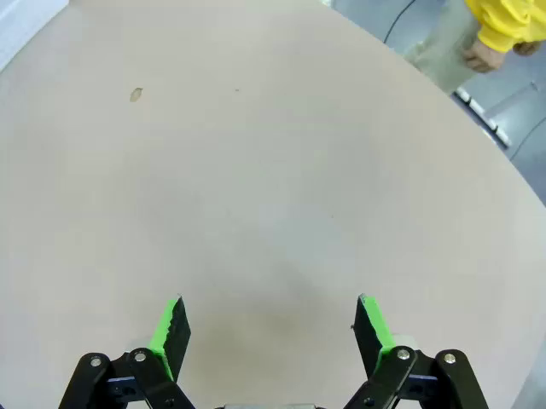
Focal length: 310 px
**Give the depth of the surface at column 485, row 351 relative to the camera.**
Approximately 27.6 cm

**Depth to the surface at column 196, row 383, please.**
Approximately 23.0 cm

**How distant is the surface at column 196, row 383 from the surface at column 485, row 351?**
Approximately 31.4 cm

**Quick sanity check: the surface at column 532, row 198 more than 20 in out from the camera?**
No

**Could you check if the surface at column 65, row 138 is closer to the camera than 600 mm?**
Yes

